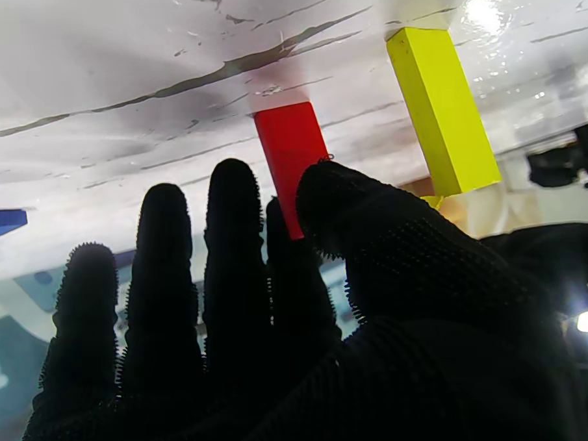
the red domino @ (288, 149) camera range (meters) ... 0.106
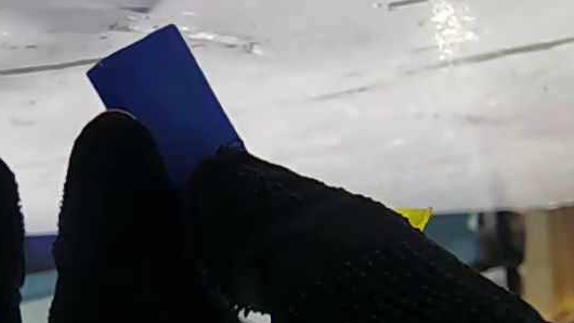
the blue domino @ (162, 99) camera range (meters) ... 0.111
